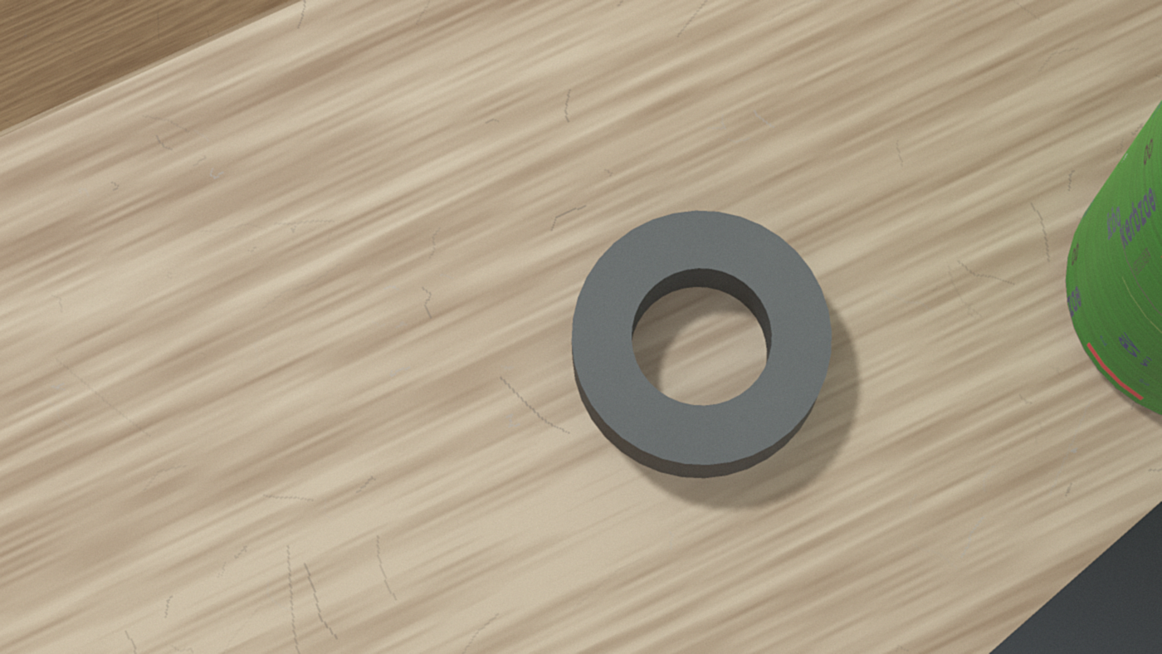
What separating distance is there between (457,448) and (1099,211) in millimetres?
157

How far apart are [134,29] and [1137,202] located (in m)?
0.98

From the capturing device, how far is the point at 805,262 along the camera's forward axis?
2.064 feet

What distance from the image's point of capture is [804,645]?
24.78 inches

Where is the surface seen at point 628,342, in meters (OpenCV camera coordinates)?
(0.011, 0.004, 0.625)

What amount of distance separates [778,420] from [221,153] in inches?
5.85

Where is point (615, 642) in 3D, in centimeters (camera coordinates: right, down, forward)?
(0.8, 7.2, 63.0)

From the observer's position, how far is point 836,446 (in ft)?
2.10

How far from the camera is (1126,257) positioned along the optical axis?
1.888 ft

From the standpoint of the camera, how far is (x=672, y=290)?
2.117 ft

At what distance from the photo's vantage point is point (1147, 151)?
0.55 meters

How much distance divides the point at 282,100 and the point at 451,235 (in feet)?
0.17

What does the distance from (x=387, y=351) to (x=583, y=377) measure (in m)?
0.05

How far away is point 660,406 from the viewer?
0.62 metres

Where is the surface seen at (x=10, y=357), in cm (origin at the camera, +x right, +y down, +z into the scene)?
(-13.4, 0.7, 64.5)

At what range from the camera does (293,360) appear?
64.4 centimetres

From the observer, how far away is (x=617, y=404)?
622 mm

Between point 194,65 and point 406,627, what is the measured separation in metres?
0.14
